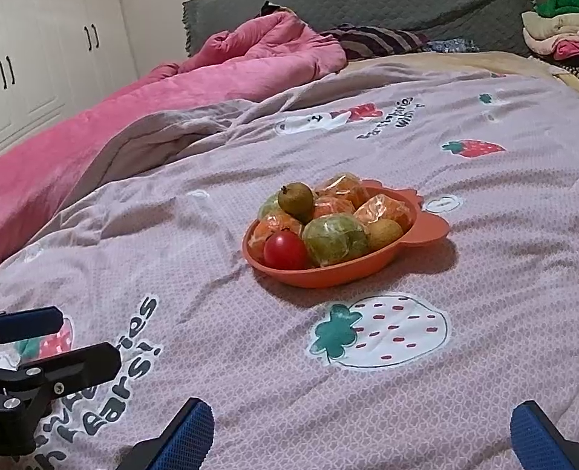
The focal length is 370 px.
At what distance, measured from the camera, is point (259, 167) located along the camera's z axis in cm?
42.9

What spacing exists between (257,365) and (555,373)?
162mm

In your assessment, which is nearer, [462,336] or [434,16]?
[462,336]

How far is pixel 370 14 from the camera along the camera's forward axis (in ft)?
5.925

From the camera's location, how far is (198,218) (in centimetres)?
36.1

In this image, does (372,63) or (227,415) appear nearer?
(227,415)

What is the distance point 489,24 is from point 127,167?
6.296ft

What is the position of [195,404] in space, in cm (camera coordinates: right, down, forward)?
(-3.0, 4.9, 10.2)

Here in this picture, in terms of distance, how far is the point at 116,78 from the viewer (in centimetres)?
263.5

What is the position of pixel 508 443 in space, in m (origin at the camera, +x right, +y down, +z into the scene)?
(0.089, 0.085, 0.116)

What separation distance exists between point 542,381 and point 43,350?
360mm

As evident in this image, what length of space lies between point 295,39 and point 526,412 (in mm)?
1826

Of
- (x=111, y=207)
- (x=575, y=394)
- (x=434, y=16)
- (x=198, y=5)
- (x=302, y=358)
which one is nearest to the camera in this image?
(x=575, y=394)

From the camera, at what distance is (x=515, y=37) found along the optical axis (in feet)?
4.956

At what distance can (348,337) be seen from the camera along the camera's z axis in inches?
7.89

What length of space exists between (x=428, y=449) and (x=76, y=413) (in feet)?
0.699

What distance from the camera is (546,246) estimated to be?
21.7 centimetres

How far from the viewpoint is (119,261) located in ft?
1.124

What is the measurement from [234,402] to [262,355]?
0.113 ft

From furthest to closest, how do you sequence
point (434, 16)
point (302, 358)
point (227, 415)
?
1. point (434, 16)
2. point (302, 358)
3. point (227, 415)

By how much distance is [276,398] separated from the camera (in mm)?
177

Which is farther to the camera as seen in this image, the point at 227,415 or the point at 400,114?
the point at 400,114

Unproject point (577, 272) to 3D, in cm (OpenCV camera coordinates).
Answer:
(19.4, 1.8, 19.7)
